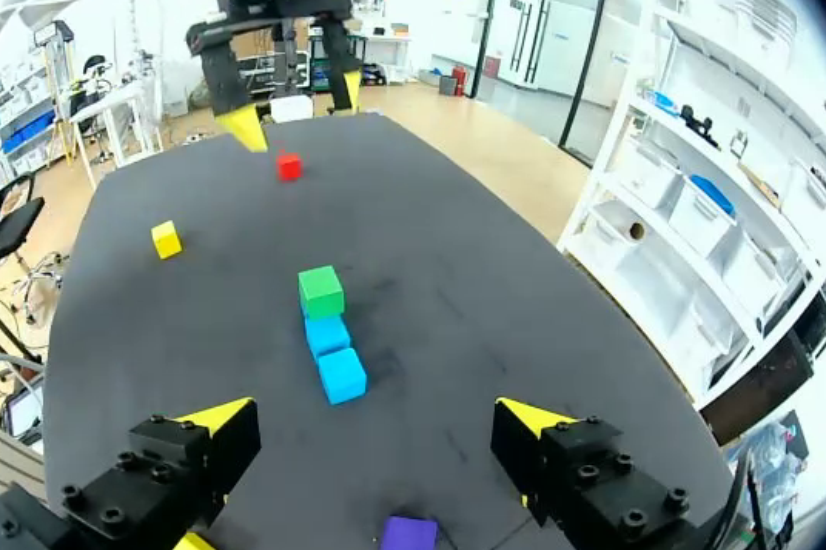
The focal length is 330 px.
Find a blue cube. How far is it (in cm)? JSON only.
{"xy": [341, 370], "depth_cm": 23.9}
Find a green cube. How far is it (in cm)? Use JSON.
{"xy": [321, 291], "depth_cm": 25.2}
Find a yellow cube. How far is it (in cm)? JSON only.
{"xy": [164, 234], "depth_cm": 32.1}
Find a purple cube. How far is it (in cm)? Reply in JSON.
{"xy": [410, 538], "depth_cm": 15.9}
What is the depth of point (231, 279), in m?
0.326
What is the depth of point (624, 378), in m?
0.285
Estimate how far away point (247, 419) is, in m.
0.099
